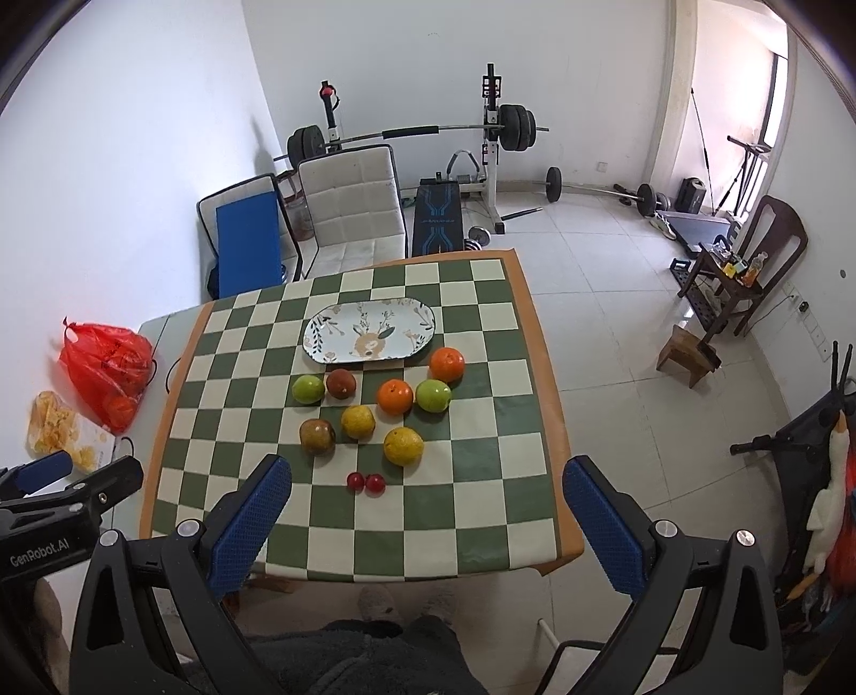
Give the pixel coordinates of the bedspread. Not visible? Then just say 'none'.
none

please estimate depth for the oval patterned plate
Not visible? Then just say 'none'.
Close to 0.681 meters.

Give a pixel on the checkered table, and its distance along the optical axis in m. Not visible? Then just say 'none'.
(x=481, y=481), 0.501 meters

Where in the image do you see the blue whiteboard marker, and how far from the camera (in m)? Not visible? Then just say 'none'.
none

